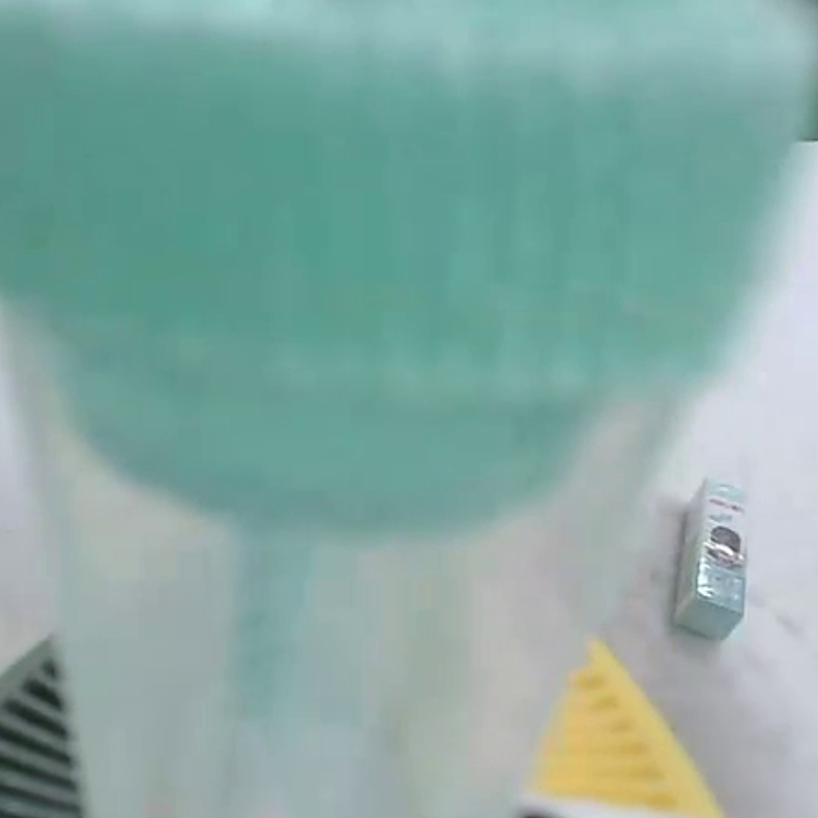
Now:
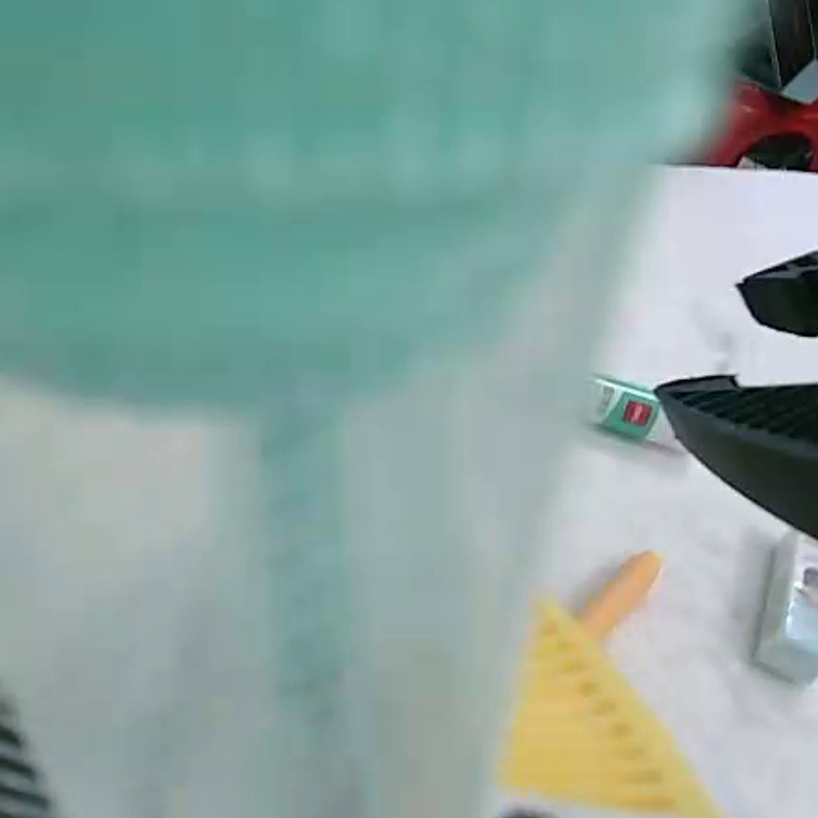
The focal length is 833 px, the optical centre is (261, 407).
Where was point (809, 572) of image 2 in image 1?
[717, 531]
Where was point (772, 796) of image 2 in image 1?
[701, 748]
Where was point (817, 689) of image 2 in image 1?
[731, 641]
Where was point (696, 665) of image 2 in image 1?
[621, 632]
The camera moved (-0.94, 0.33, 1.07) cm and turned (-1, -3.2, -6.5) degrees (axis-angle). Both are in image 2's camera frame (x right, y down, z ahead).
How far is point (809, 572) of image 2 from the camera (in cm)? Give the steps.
In image 1: (717, 531)
Lens distortion: small
Without the rotation = (717, 531) rotated by (1, 3.2, 6.5) degrees = (761, 575)
Shift in x = 761 − 809 = -48 px
Pixels from centre = 761 − 261 = 500 px
Depth = (focal length × move right − pixels from centre × move ahead) / shift = (833 × (-0.94) − 500 × 1.07) / (-48) = (-783.02 − 535) / (-48) = -1318.02 / (-48) = 27.5 cm
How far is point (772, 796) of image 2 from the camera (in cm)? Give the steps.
In image 1: (701, 748)
Lens distortion: small
Without the rotation = (701, 748) rotated by (1, 3.2, 6.5) degrees = (716, 792)
Shift in x = 716 − 772 = -56 px
Pixels from centre = 716 − 261 = 455 px
Depth = (focal length × move right − pixels from centre × move ahead) / shift = (833 × (-0.94) − 455 × 1.07) / (-56) = (-783.02 − 486.85) / (-56) = -1269.87 / (-56) = 22.7 cm
